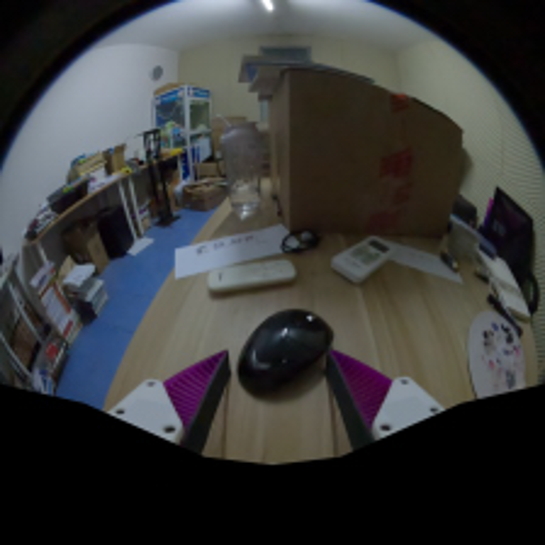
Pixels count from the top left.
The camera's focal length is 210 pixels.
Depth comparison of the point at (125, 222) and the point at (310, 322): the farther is the point at (125, 222).
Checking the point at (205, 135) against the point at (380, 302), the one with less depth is the point at (380, 302).
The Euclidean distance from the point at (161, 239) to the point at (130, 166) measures 0.93 m.
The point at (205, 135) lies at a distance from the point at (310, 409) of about 3.78 m.
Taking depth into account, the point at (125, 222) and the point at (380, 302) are 2.22 m apart.
